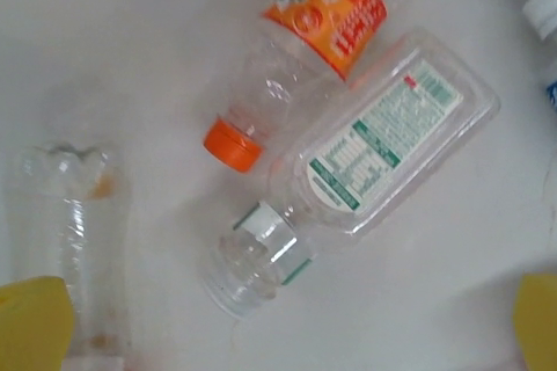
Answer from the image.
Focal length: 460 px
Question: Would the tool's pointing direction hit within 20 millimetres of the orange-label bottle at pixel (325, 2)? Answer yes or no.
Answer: no

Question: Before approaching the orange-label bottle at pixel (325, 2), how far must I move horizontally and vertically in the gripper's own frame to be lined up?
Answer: 17 millimetres to the right; 32 millimetres up

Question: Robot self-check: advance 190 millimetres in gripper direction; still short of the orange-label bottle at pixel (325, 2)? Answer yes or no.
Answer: no

